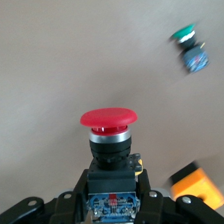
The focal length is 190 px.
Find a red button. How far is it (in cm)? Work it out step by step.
Location: (108, 118)
Edge pixels: (80, 121), (134, 121)
Size in the image = 134 − 80 = 54 px
Real size ≈ 3.6 cm
Depth = focal length × real size / size in the image = 190 × 3.6 / 54 = 12.7 cm
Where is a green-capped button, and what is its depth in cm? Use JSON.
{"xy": [190, 46], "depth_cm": 33.9}
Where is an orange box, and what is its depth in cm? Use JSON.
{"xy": [197, 187], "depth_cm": 37.4}
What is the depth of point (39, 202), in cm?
10.9
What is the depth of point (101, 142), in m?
0.12
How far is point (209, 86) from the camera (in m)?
0.38
